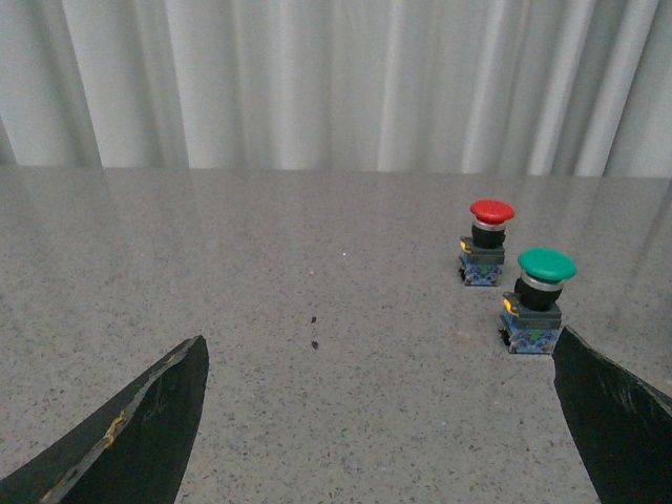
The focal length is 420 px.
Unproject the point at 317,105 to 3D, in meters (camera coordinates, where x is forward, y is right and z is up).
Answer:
(0.678, -0.030, 0.247)

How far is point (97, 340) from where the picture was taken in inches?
13.02

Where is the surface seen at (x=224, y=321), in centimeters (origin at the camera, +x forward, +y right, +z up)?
(35.2, -9.4, -5.3)

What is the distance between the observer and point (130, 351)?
0.320 metres

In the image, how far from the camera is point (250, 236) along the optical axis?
491mm

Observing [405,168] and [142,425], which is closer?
[142,425]

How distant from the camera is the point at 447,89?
665 mm

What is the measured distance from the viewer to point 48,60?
0.660 metres

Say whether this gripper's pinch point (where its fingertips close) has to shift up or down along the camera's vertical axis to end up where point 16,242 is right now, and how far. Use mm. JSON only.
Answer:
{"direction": "up", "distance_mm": 40}

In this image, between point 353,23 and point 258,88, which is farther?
point 258,88

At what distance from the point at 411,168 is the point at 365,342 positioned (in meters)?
0.460

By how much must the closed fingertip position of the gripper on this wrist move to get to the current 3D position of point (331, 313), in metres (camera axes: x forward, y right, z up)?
(0.262, -0.013, -0.026)

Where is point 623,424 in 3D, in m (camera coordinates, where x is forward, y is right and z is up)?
(0.077, 0.054, -0.031)

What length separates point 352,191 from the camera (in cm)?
62.5

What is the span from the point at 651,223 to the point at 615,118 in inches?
8.82

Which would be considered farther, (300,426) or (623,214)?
(623,214)

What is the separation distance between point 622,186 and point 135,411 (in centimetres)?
76.8

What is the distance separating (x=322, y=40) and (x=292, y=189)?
23.4cm

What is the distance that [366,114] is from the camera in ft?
2.233

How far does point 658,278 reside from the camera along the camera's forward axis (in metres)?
0.417

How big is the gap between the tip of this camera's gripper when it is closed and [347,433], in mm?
178

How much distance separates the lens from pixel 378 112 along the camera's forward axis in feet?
2.185

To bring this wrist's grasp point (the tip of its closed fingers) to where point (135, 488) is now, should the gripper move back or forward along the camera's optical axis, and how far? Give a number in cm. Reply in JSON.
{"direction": "back", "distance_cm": 3.1}

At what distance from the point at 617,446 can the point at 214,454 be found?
0.727 ft

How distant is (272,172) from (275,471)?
0.544m

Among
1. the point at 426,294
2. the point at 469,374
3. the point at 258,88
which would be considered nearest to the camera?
the point at 469,374

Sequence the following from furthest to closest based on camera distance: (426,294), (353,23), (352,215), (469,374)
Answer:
1. (353,23)
2. (352,215)
3. (426,294)
4. (469,374)
